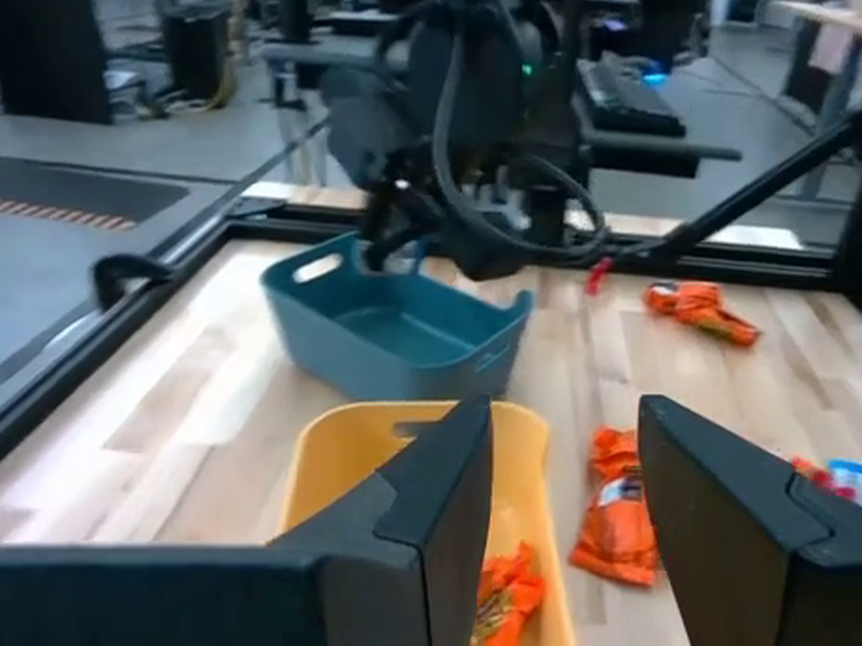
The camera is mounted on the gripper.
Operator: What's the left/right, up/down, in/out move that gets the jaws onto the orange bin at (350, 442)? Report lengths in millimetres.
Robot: Left: 109 mm; down: 143 mm; forward: 222 mm.
